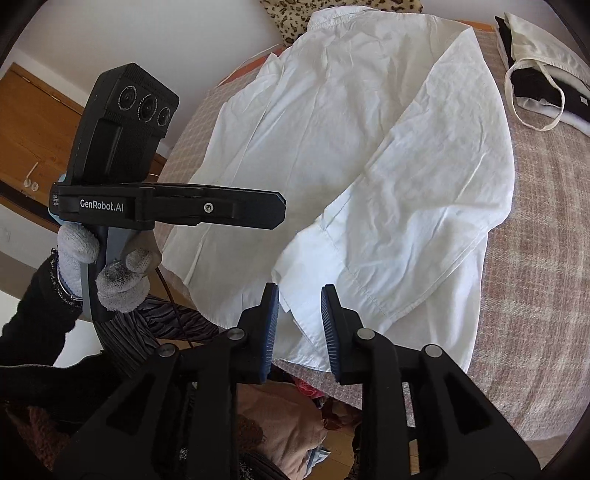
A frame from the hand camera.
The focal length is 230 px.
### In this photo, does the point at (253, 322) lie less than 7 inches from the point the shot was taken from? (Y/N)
Y

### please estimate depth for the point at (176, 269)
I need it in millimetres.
Looks like 314 millimetres.

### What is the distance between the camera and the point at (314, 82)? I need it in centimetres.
28.9 centimetres from the camera.

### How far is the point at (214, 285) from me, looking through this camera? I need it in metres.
Estimated at 0.258 metres.

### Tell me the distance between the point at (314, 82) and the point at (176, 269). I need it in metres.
roughly 0.357 metres

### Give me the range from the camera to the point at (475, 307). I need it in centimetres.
11.7 centimetres from the camera.

